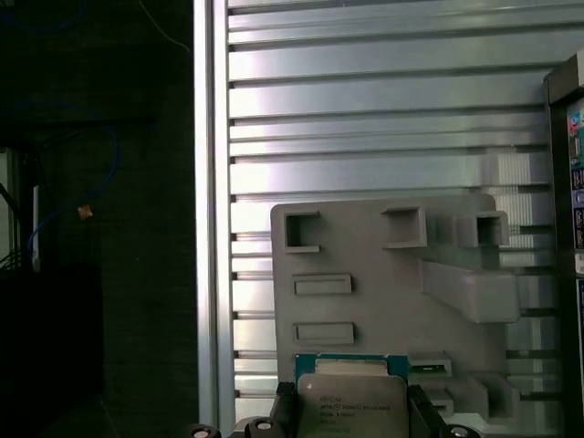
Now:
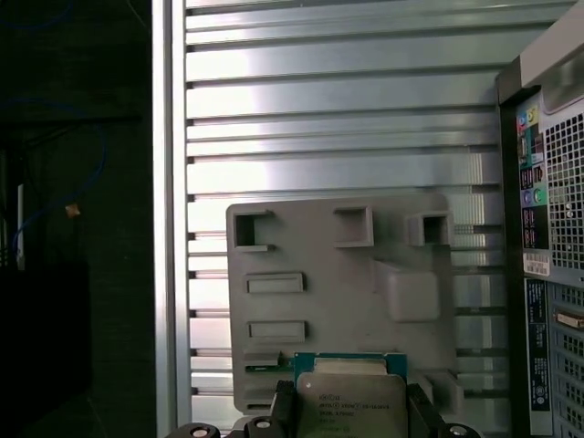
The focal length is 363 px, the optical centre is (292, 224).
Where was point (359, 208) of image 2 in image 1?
[411, 208]
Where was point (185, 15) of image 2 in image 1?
[227, 14]
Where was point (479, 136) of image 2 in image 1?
[527, 136]
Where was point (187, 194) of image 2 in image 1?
[230, 194]
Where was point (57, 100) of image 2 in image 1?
[71, 102]
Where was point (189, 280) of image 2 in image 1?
[232, 281]
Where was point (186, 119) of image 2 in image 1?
[229, 118]
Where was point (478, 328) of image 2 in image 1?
[527, 330]
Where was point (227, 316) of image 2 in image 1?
[272, 317]
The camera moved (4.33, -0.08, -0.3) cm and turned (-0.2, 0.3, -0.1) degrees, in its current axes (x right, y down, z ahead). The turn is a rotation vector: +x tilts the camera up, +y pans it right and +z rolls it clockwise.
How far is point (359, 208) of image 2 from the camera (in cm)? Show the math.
In image 1: (411, 208)
Lens distortion: small
Without the rotation = (411, 208) rotated by (0.2, -0.3, 0.1) degrees = (409, 207)
Parallax in x = 409 - 359 = 50 px
Pixels from centre = 409 - 292 = 117 px
Depth = (focal length · move right - pixels from centre · move ahead) / parallax = (363 · 4.33 - 117 · (-0.3)) / 50 = (1571.79 - (-35.1)) / 50 = 1606.89 / 50 = 32.1 cm
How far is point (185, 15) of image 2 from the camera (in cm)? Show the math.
In image 1: (227, 14)
Lens distortion: small
Without the rotation = (227, 14) rotated by (0.2, -0.3, 0.1) degrees = (225, 12)
Parallax in x = 225 - 185 = 40 px
Pixels from centre = 225 - 292 = -67 px
Depth = (focal length · move right - pixels from centre · move ahead) / parallax = (363 · 4.33 - (-67) · (-0.3)) / 40 = (1571.79 - 20.1) / 40 = 1551.69 / 40 = 38.8 cm
